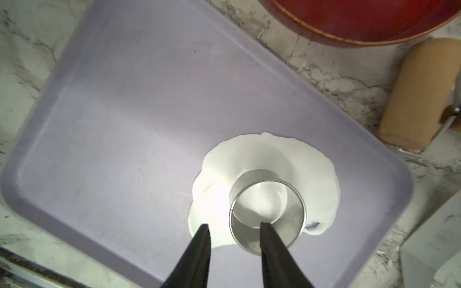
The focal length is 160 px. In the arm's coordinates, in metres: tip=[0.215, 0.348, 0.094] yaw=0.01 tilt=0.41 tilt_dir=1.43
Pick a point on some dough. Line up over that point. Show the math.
Dough: at (217, 174)
Going straight down, the gripper lands at: (227, 186)
Error right in the image ≈ -0.012 m
Error up in the image ≈ 0.013 m
Image right, in the arm's axes = (cos(yaw), sin(yaw)) = (cos(0.01), sin(0.01)) = (1.000, 0.010)
Image up, in the arm's axes = (-sin(yaw), cos(yaw)) = (-0.010, 1.000)
Move = error right × image right + error up × image up = -0.012 × (1.000, 0.010) + 0.013 × (-0.010, 1.000) = (-0.012, 0.013) m
New position = tip + move = (0.215, 0.348) + (-0.012, 0.013) = (0.203, 0.361) m
Distance to move = √((-0.012)² + 0.013²) = 0.018 m
Lined up before the move (within 0.02 m)? 0.018 < 0.02, so yes
